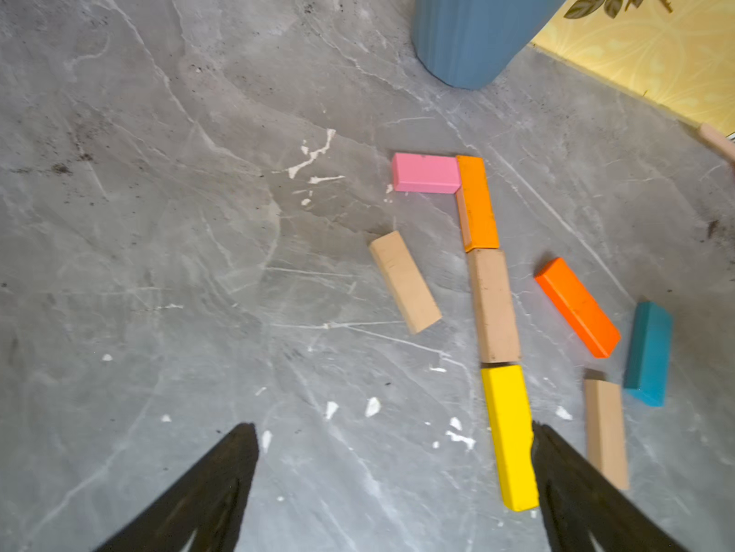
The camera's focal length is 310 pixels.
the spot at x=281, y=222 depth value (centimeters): 24
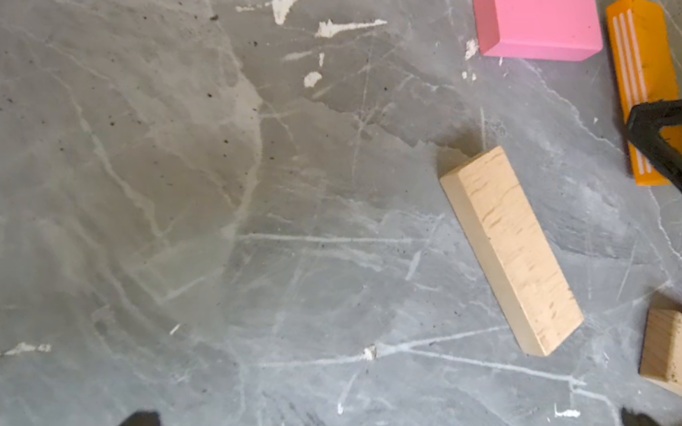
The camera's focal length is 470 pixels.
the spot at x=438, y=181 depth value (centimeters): 19
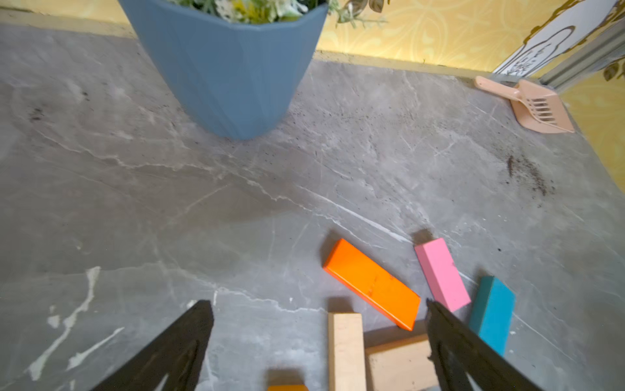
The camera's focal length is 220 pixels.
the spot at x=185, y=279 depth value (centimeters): 17
